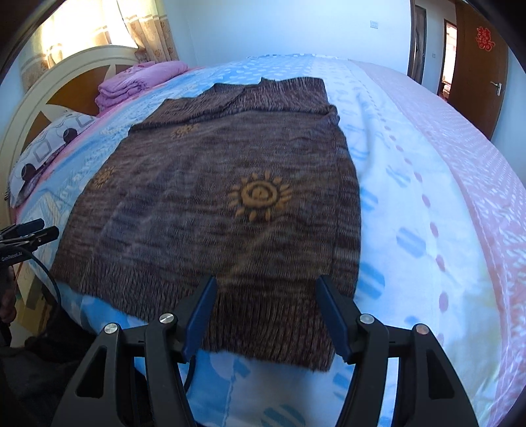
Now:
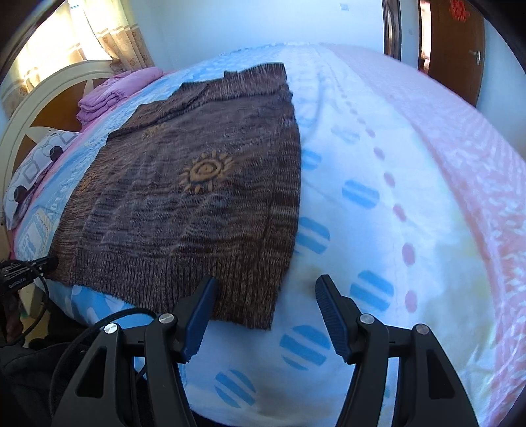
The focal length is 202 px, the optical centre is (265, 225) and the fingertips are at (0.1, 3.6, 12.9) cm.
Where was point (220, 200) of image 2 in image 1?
[283, 236]
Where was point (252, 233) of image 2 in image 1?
[317, 276]
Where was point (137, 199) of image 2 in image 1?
[175, 213]
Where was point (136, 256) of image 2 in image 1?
[174, 281]
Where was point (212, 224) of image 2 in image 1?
[273, 261]
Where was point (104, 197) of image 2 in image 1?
[129, 201]
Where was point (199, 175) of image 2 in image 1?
[254, 200]
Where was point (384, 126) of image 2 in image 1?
[428, 169]
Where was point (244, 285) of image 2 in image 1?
[310, 330]
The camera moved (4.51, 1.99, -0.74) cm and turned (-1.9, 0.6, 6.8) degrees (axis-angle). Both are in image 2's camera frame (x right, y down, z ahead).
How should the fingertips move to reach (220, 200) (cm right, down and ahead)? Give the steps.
Same point in image 1: (283, 236)
Lens distortion: small
Corrected for the turn = (283, 236) rotated by (1.9, -0.6, -6.8) degrees = (282, 227)
Shift in x = 282 - 220 = 62 px
Pixels from centre = 282 - 265 = 17 px
Depth = (focal length * move right - pixels from centre * move ahead) / shift = (202 * 4.51 - 17 * (-0.74)) / 62 = (911.02 - (-12.58)) / 62 = 923.6 / 62 = 14.9 cm
Right of the camera = (x - centre x) * depth / focal length = (220 - 265) * 14.9 / 202 = -3.3 cm
Down from the camera = (y - centre y) * depth / focal length = (200 - 225) * 14.9 / 202 = -1.8 cm
From the fingertips = (right, down, depth) - fingertips = (-3.3, -1.8, 14.9) - (0.1, 3.6, 12.9) = (-3.4, -5.4, 2.0) cm
Between the fingers? no
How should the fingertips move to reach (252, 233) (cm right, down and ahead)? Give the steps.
Same point in image 1: (317, 276)
Lens distortion: small
Corrected for the turn = (317, 276) rotated by (1.9, -0.6, -6.8) degrees = (320, 263)
Shift in x = 320 - 252 = 68 px
Pixels from centre = 320 - 265 = 55 px
Depth = (focal length * move right - pixels from centre * move ahead) / shift = (202 * 4.51 - 55 * (-0.74)) / 68 = (911.02 - (-40.7)) / 68 = 951.72 / 68 = 14.0 cm
Right of the camera = (x - centre x) * depth / focal length = (252 - 265) * 14.0 / 202 = -0.9 cm
Down from the camera = (y - centre y) * depth / focal length = (233 - 225) * 14.0 / 202 = 0.6 cm
From the fingertips = (right, down, depth) - fingertips = (-0.9, 0.6, 14.0) - (0.1, 3.6, 12.9) = (-1.0, -3.0, 1.1) cm
Between the fingers? no
